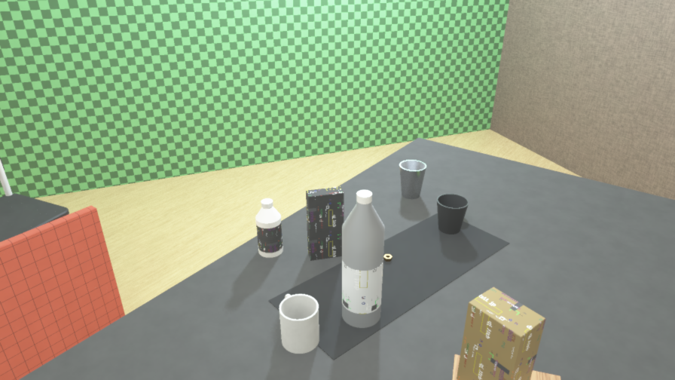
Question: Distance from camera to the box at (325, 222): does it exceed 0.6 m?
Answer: Yep.

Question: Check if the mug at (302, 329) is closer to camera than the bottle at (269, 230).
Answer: Yep.

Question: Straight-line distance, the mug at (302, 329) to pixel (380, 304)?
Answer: 0.19 m.

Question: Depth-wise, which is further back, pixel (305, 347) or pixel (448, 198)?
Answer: Pixel (448, 198).

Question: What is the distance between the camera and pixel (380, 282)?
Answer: 1.03 m.

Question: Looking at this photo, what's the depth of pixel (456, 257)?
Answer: 1.29 m.

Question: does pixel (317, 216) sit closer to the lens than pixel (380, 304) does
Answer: Nope.

